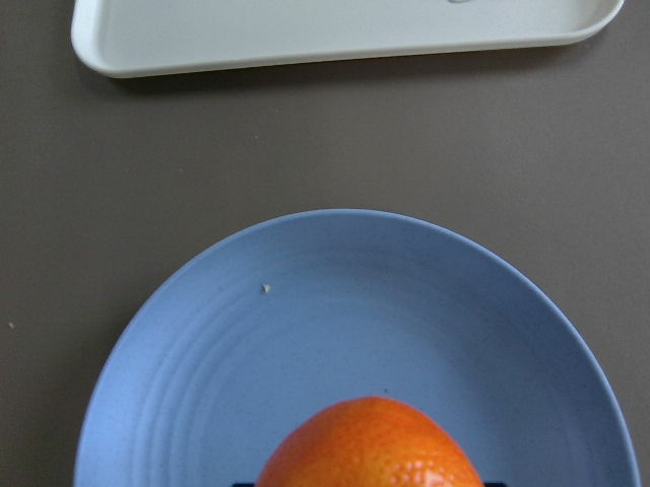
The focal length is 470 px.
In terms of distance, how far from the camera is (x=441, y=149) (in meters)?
0.245

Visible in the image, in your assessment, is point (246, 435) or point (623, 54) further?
point (623, 54)

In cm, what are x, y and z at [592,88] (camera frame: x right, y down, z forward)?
(13.7, -7.9, 24.1)

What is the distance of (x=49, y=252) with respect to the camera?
0.859ft

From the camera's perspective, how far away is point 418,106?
252 mm

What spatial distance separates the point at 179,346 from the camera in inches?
8.80

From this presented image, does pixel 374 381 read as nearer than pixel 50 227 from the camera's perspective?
Yes

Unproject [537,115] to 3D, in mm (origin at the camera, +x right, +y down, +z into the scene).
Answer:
(109, -65, 242)

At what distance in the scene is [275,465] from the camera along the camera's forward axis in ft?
0.632

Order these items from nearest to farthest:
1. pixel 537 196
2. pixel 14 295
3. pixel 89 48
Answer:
pixel 537 196
pixel 14 295
pixel 89 48

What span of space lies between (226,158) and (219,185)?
16 mm

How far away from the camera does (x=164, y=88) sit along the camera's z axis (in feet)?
0.903

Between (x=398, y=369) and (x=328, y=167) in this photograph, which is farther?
(x=328, y=167)

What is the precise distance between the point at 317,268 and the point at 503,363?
0.310 feet

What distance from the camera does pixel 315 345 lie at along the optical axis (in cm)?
22.6

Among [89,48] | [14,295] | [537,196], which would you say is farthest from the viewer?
[89,48]

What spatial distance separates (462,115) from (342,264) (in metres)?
0.103

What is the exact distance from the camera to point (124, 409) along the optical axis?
0.214 metres

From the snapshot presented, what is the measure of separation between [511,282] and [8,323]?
0.852 ft

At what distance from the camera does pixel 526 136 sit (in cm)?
24.0

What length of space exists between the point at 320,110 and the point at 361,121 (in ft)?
0.078

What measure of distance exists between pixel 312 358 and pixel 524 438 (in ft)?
0.326

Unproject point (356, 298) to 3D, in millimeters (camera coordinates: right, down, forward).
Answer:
(15, 27, 227)
